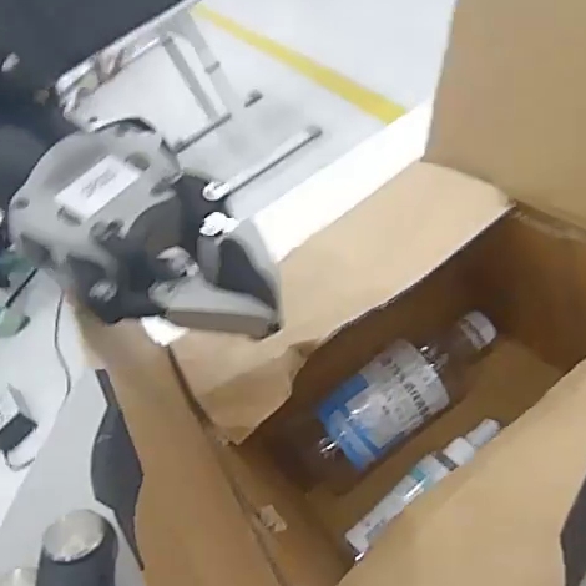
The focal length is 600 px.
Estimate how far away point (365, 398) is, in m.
0.431
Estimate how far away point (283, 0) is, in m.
3.438
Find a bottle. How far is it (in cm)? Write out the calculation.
Position in the image: (408, 384)
Endpoints: (365, 366), (415, 431)
Span in the image = sqrt((415 - 365)**2 + (431 - 366)**2) = 82 px
Physical span ~ 6.0 cm
Depth = focal length * physical span / span in the image = 600 * 6.0 / 82 = 43.9 cm
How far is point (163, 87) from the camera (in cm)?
321.4
